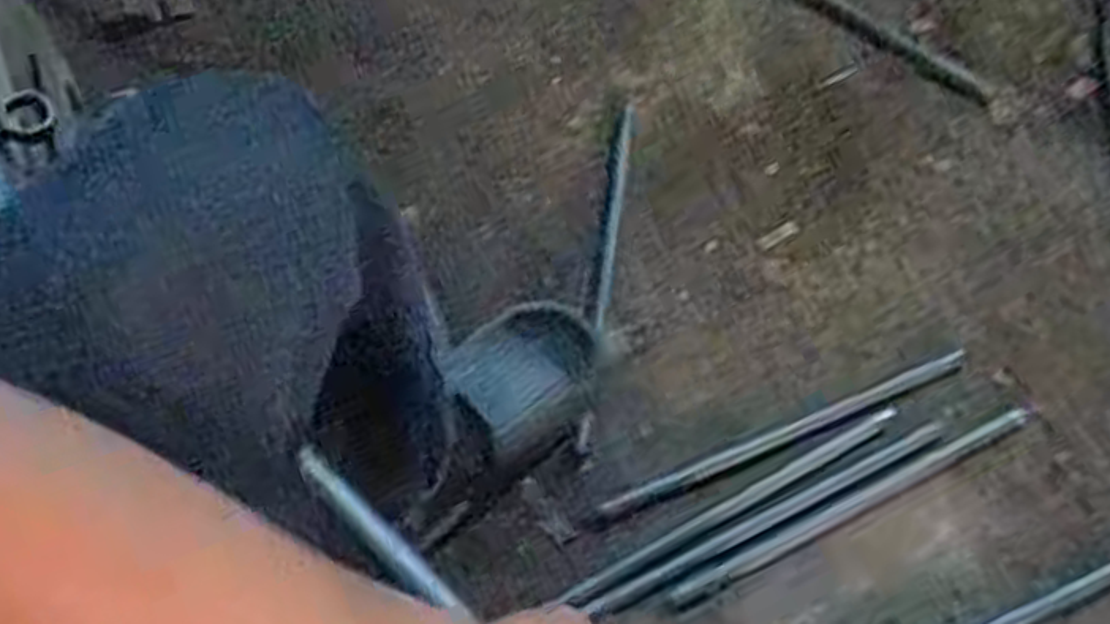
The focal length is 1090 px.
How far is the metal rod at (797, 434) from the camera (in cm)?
88.0
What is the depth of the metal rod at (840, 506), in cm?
85.7
